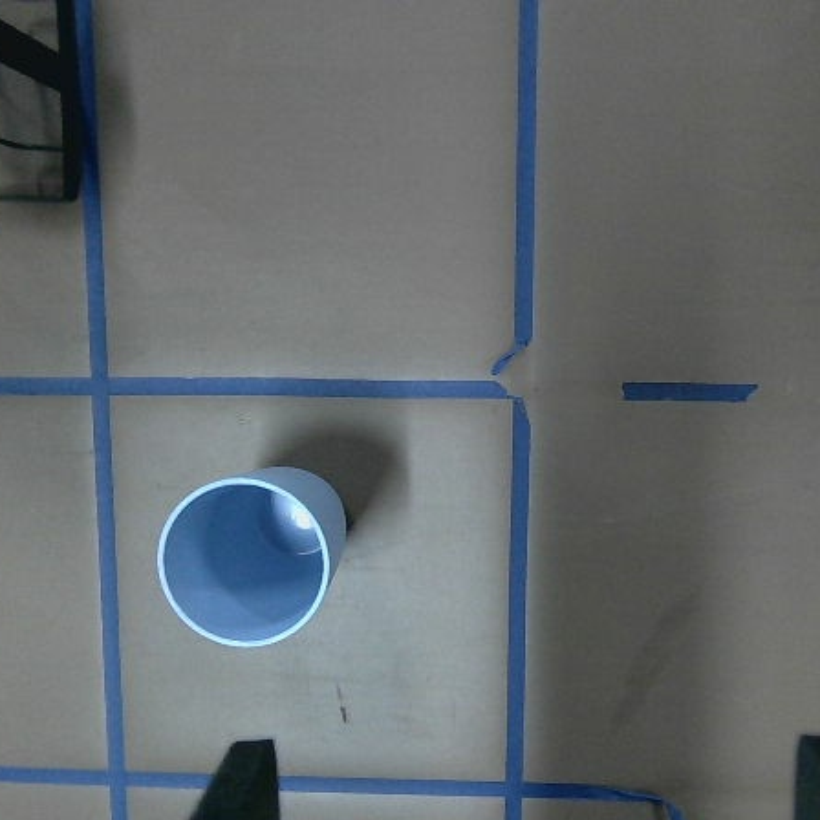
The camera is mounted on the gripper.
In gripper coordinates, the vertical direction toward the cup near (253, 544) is down.
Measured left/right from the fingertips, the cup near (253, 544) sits 13.8 centimetres left.
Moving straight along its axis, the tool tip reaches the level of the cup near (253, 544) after 31.9 centimetres.
